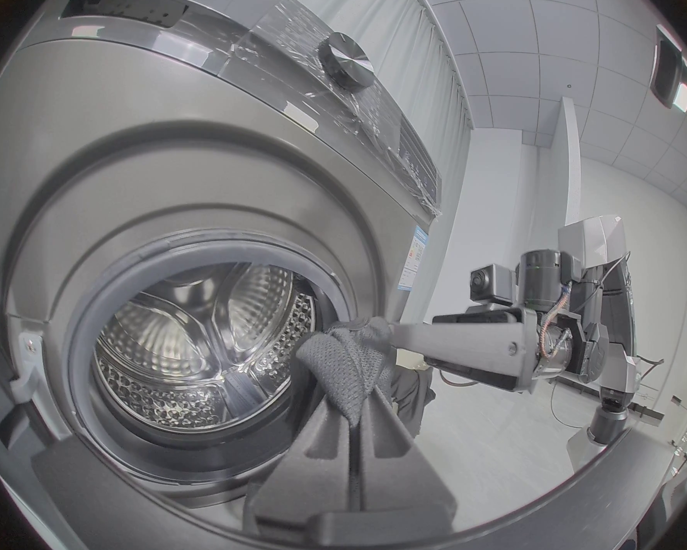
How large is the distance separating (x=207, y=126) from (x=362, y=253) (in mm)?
198

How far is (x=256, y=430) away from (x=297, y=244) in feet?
1.04

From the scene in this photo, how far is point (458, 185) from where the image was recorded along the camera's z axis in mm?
2135

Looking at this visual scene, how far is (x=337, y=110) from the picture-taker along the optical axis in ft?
0.47

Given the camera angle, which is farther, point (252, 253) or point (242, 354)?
point (242, 354)

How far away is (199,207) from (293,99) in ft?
0.34

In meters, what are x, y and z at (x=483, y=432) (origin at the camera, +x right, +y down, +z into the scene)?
(0.730, 0.828, 0.732)

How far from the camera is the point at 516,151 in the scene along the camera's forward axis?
5.989ft

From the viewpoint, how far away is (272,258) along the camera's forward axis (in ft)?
0.52

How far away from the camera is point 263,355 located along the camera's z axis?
506 millimetres

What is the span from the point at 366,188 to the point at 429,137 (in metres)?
1.67

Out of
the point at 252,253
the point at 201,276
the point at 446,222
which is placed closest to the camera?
the point at 252,253

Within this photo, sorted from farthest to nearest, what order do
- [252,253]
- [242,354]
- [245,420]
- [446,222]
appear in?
[446,222] > [242,354] > [245,420] > [252,253]

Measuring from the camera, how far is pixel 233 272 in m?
0.42

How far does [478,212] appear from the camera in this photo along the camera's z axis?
83.18 inches

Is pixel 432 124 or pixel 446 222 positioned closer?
pixel 432 124

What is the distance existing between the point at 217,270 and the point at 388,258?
348 mm

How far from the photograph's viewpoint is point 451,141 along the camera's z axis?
1.72m

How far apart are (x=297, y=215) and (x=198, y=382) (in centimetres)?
51.5

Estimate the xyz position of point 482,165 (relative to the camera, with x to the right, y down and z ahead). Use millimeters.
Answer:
(1834, -1462, 2101)

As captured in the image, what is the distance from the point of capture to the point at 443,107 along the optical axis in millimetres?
1428

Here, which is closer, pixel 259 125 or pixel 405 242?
pixel 259 125

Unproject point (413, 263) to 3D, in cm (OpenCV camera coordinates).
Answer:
(12.6, -2.1, 35.0)
